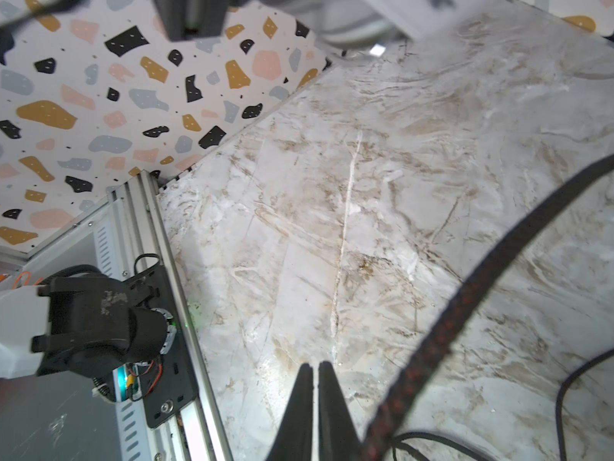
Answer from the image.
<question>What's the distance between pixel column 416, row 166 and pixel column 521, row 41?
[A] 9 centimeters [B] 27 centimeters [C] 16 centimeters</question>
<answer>B</answer>
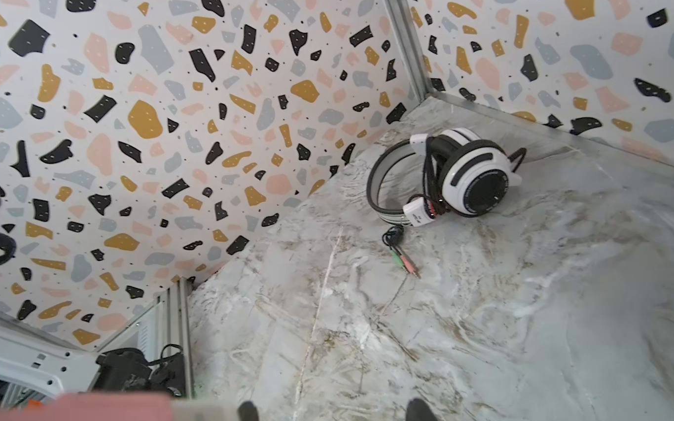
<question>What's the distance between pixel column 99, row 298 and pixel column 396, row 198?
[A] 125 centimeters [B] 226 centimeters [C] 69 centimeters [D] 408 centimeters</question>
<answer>C</answer>
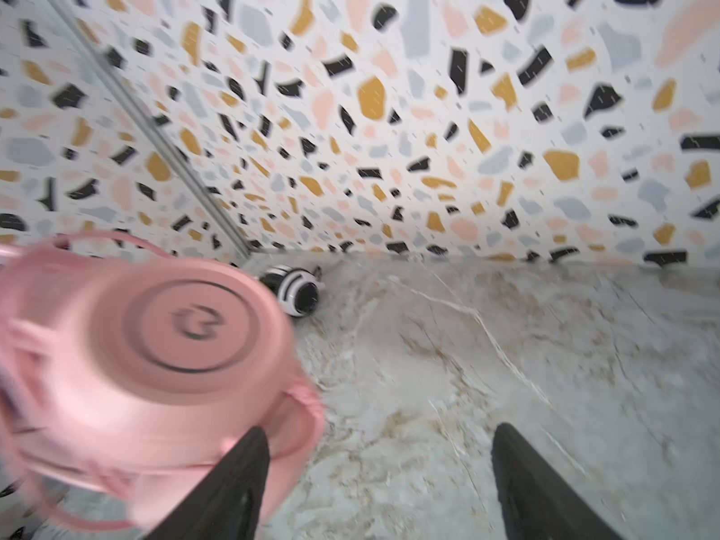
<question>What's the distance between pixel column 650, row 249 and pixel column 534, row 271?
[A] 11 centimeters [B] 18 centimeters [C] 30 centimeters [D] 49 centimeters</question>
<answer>B</answer>
